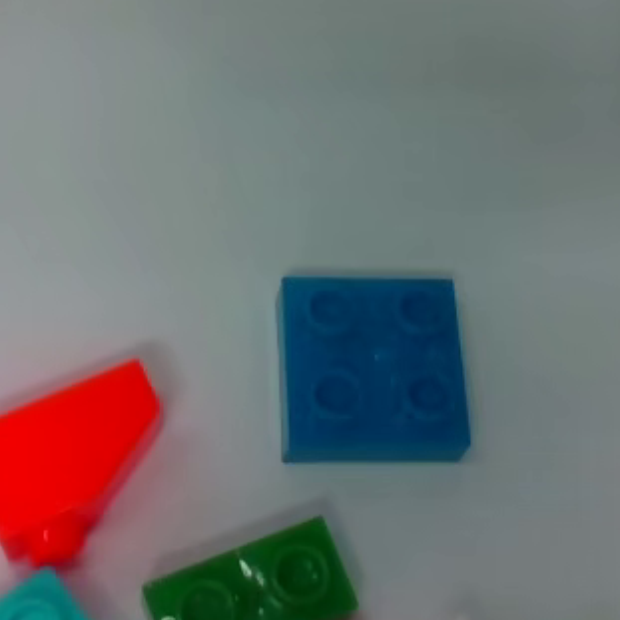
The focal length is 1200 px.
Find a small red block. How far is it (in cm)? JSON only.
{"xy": [48, 459], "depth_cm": 18.6}
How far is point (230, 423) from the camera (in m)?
0.20
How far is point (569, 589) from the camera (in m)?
0.20
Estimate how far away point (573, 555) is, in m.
0.20
